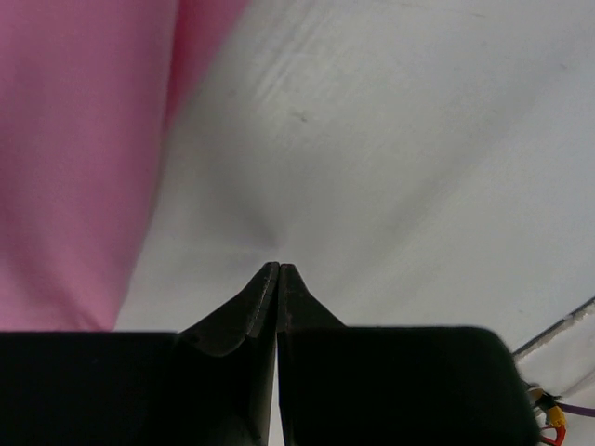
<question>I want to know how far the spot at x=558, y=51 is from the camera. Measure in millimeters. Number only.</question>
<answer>134</answer>
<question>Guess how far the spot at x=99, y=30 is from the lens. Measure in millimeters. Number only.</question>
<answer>98</answer>
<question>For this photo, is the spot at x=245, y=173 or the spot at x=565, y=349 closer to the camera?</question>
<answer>spot at x=245, y=173</answer>
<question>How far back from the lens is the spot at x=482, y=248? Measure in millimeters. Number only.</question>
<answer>189</answer>
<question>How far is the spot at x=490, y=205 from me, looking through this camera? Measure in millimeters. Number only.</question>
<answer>172</answer>
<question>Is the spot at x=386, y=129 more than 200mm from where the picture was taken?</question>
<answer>no</answer>
